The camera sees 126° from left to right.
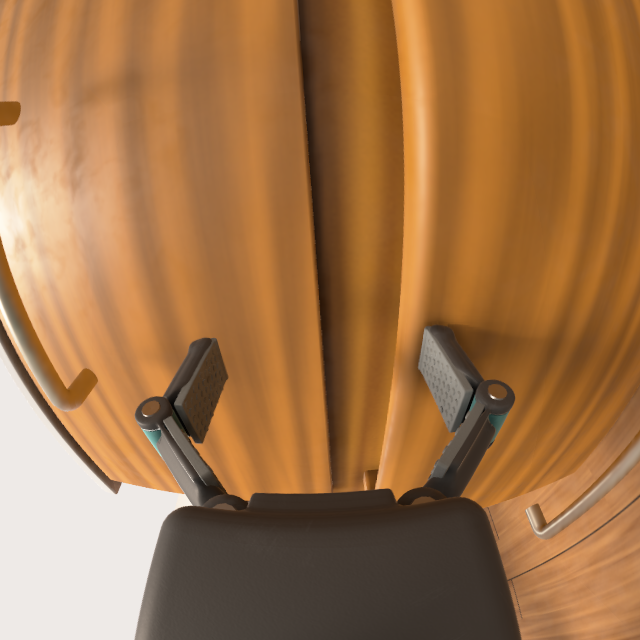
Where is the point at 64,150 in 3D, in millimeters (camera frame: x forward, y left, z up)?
(120, 176, 117)

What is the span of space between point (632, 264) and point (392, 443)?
209mm

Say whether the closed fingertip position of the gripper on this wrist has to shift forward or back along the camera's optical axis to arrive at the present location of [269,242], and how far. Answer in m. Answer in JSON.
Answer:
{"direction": "forward", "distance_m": 0.029}

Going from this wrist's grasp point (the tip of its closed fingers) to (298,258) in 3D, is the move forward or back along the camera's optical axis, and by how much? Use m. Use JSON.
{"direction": "forward", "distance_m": 0.034}

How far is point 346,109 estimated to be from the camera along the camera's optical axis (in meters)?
0.139

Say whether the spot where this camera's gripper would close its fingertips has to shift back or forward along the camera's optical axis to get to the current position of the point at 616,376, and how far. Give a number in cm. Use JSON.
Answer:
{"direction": "forward", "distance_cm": 2.5}

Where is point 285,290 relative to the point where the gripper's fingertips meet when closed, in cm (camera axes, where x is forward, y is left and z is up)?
(4.5, 2.2, 3.4)

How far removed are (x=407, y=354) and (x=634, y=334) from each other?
0.709ft

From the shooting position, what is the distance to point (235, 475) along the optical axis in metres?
0.295

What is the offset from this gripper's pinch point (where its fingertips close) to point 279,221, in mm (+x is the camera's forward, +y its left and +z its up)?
(23, 24, 71)

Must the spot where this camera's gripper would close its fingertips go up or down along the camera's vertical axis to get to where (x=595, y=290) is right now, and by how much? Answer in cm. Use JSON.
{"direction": "up", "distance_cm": 3.3}

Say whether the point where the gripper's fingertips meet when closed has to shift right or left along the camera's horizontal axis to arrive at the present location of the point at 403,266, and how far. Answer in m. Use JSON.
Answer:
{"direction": "right", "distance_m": 0.037}

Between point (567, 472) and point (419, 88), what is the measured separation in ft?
1.489

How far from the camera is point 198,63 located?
0.350 feet

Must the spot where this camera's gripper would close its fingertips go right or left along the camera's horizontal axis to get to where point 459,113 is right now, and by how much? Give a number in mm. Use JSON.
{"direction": "right", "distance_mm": 52}

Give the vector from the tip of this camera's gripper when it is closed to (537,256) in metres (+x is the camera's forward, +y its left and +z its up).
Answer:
(-0.026, -0.103, 0.046)

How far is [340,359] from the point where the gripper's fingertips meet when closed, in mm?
97

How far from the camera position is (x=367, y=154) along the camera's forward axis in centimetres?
15.4

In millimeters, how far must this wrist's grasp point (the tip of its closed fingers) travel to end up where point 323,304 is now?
74

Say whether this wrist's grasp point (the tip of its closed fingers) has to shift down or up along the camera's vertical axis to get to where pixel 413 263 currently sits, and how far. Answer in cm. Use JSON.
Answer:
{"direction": "up", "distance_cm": 3.9}
